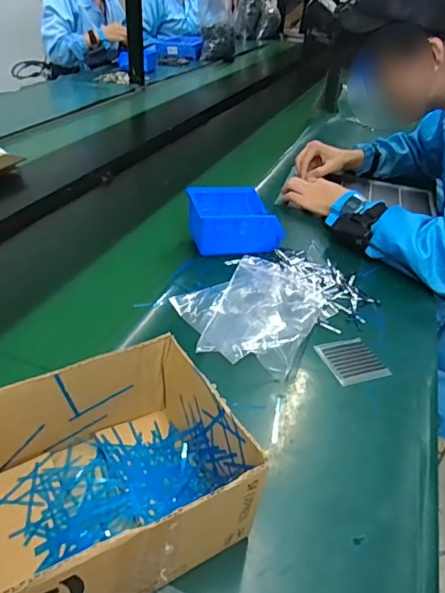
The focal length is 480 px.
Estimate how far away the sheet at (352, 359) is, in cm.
57.9
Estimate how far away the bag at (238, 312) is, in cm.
62.3
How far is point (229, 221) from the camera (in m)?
0.74
